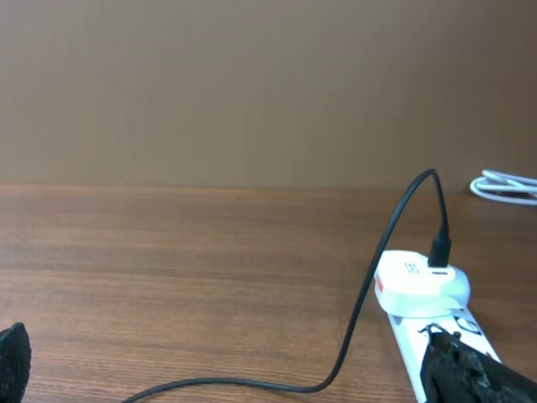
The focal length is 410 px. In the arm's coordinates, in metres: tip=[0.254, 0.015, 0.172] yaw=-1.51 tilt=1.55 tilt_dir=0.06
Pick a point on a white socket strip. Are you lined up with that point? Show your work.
White socket strip: pixel (410, 336)
Where the gripper would land, going straight down: below the image
Offset right in the image ~ 0.142 m
Offset up in the image ~ 0.173 m
Image right, in the arm's axes = (cos(yaw), sin(yaw)) = (cos(-1.51), sin(-1.51)) = (0.061, -0.998)
Image up, in the arm's axes = (-sin(yaw), cos(yaw)) = (0.998, 0.061)
Move = offset right * image right + offset up * image up = 0.142 * (0.061, -0.998) + 0.173 * (0.998, 0.061) = (0.181, -0.131) m
Target = tip + move = (0.254, 0.015) + (0.181, -0.131) = (0.435, -0.116) m
Length of the move = sqrt(0.181**2 + (-0.131)**2) = 0.223 m
Lined up (within 0.02 m)? 0.223 >= 0.02, so no
